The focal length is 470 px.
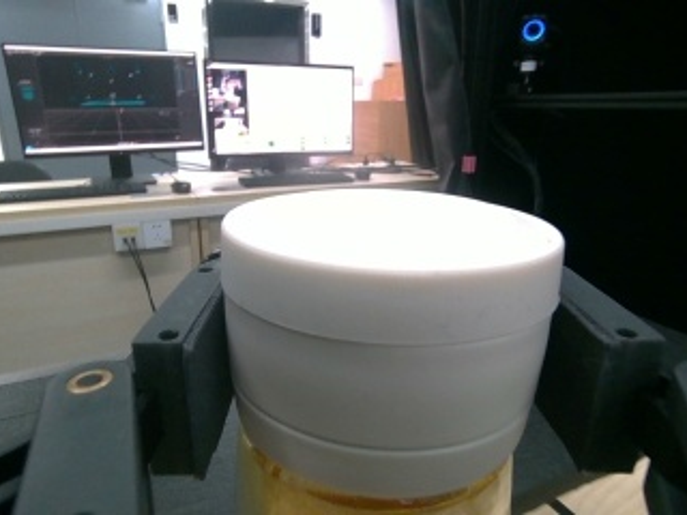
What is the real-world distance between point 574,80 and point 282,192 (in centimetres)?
97.1

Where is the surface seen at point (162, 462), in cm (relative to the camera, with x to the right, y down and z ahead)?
(-2.9, 3.3, 7.4)

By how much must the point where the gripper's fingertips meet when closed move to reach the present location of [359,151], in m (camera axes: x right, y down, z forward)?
(0.069, -0.515, 2.128)

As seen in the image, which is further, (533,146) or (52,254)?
(533,146)

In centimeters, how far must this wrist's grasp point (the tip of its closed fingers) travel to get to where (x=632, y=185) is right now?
146.7

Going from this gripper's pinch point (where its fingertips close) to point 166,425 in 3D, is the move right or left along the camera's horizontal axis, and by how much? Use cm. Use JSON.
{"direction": "left", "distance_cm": 3.4}

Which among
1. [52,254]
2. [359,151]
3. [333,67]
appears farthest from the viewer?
[359,151]

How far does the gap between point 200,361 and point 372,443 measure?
3.0 centimetres

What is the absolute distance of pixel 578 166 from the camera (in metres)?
1.46

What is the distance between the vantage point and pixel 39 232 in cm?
128.6

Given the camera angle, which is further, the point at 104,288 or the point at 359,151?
the point at 359,151

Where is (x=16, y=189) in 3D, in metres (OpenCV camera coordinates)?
(-1.035, -0.214, 1.439)

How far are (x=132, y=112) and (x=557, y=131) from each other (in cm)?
144.6

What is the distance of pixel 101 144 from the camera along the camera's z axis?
5.316 ft

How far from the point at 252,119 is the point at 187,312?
1.82 m

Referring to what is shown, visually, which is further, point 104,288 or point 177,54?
point 177,54

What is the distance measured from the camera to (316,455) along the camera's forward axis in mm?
70

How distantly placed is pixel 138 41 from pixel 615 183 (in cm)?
297.4

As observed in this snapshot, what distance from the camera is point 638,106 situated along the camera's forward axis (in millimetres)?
1128

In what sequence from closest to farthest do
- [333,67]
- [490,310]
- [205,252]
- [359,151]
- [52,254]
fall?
[490,310] → [52,254] → [205,252] → [333,67] → [359,151]

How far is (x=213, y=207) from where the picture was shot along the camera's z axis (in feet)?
4.93

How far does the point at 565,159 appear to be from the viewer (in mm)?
1492

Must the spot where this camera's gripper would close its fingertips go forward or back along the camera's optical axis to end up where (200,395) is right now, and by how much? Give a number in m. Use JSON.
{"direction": "back", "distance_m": 0.039}

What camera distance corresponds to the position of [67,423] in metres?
0.06

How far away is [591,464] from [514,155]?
5.289ft

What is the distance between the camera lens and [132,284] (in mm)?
1451

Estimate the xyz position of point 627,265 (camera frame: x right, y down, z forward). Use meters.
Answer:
(0.834, 0.022, 1.387)
